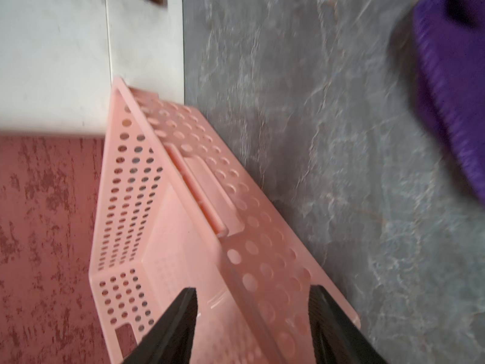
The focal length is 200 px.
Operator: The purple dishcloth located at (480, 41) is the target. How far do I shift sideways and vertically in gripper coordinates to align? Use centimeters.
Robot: right by 9.7 cm / up by 9.9 cm
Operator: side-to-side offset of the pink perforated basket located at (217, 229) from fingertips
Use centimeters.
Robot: left by 2.1 cm
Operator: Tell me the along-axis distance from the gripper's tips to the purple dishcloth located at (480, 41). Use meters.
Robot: 0.041 m
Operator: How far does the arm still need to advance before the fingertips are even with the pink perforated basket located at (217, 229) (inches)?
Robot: 1.2 in
